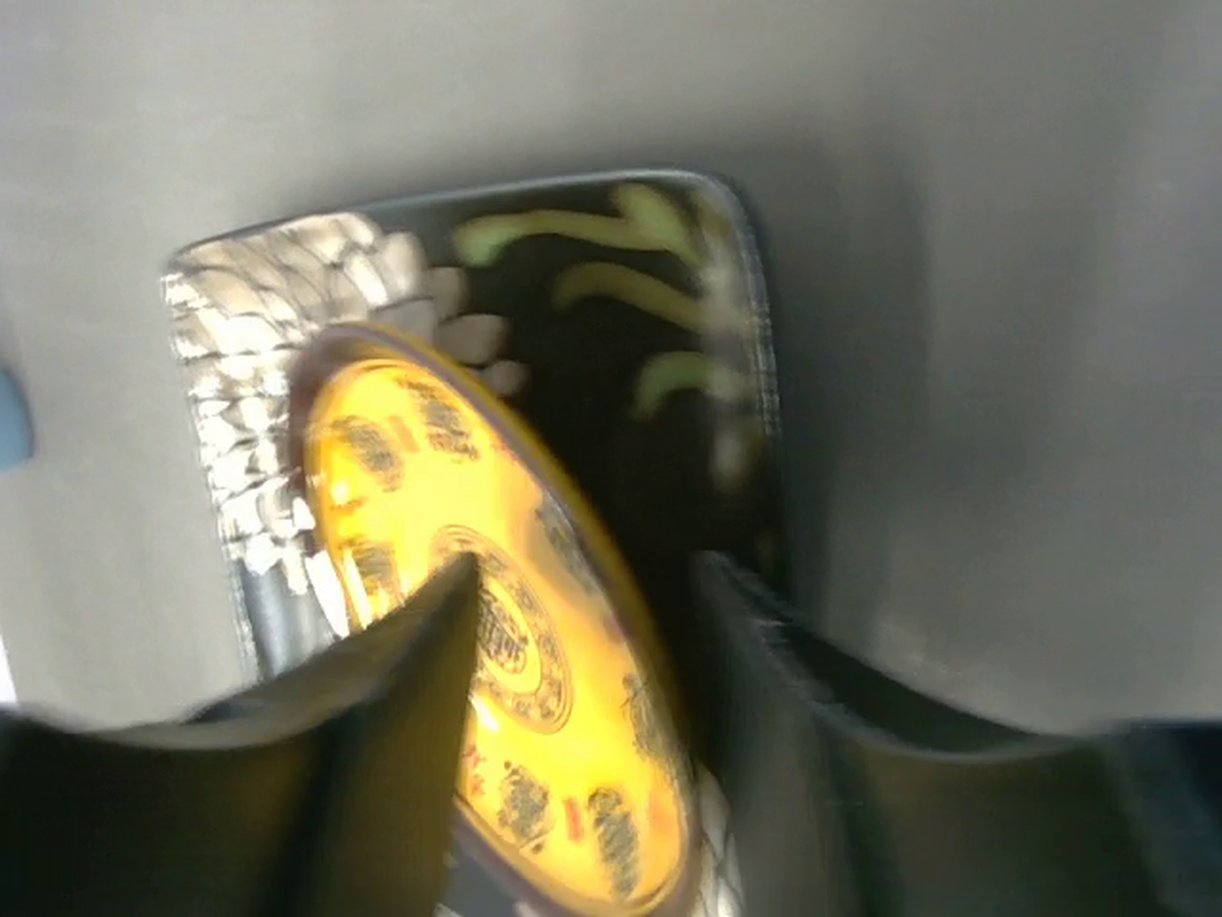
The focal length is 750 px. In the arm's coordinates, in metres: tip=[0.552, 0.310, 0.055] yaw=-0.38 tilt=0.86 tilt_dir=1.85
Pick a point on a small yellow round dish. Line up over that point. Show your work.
Small yellow round dish: at (422, 469)
Spot straight below the gripper: (592, 566)
Error right in the image: about -0.047 m
Error up in the image: about 0.013 m
Image right, in the arm's axes = (cos(yaw), sin(yaw)) = (cos(-0.38), sin(-0.38)) = (0.929, -0.371)
Image up, in the arm's axes = (-sin(yaw), cos(yaw)) = (0.371, 0.929)
Move = error right * image right + error up * image up = -0.047 * (0.929, -0.371) + 0.013 * (0.371, 0.929) = (-0.039, 0.030) m
Goal = tip + move = (0.552, 0.310) + (-0.039, 0.030) = (0.513, 0.340) m
Distance to move = sqrt((-0.039)^2 + 0.030^2) = 0.049 m
Lined up to begin with (within 0.02 m)? 0.049 >= 0.02, so no
